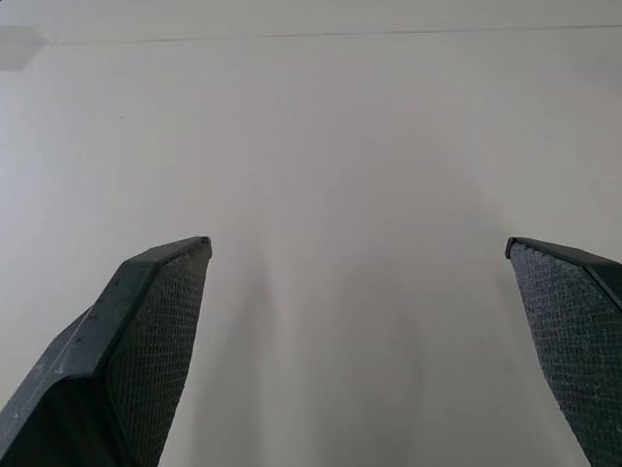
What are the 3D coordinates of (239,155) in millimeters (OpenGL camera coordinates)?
(-29, 32, -180)

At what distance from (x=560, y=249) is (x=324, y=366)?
64 mm

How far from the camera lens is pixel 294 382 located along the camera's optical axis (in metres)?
0.115

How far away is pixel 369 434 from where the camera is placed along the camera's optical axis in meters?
0.105

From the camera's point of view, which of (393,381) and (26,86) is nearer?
(393,381)

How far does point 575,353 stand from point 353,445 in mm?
54

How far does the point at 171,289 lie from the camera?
0.259 ft

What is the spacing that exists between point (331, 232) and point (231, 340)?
0.156 ft

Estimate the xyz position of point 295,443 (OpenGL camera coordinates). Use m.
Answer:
(-0.004, -0.049, -0.105)

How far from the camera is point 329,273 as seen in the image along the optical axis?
0.450 ft

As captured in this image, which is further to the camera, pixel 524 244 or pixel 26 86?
pixel 26 86

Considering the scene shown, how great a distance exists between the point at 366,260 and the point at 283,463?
2.44 inches

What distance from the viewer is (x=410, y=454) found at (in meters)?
0.100

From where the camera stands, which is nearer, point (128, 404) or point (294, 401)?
point (128, 404)

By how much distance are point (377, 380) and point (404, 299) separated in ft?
0.083

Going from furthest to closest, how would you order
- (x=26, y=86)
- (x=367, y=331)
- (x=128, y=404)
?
1. (x=26, y=86)
2. (x=367, y=331)
3. (x=128, y=404)

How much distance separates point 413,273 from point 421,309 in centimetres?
1.2

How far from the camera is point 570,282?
0.253ft

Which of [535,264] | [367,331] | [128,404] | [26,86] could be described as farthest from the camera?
[26,86]

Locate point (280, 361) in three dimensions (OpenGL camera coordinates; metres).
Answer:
(-0.008, -0.034, -0.119)

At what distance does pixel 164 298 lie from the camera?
0.076 meters

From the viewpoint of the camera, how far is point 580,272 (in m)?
0.074

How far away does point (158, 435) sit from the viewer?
72 mm
